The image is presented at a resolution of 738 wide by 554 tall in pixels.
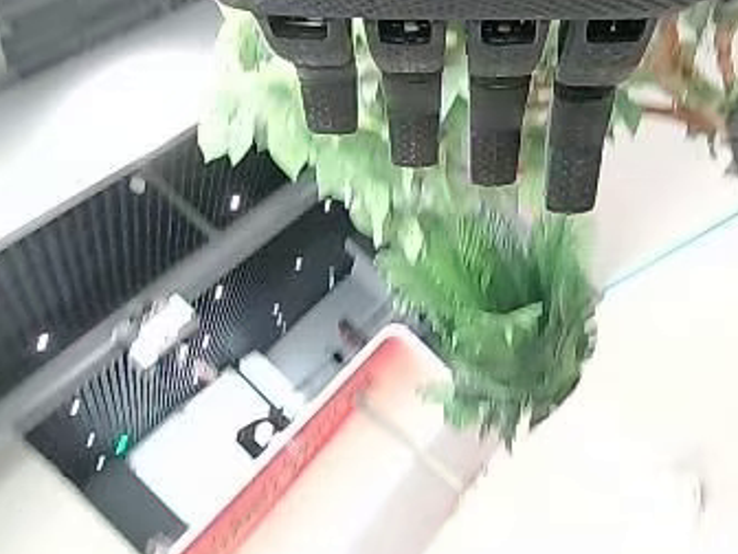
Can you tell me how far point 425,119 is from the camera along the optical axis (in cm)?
16.1

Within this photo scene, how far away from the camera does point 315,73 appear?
0.139m

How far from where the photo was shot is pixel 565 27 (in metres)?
0.117

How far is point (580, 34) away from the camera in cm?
11.1

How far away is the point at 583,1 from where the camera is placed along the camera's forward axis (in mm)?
64

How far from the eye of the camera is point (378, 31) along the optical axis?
12.5 centimetres
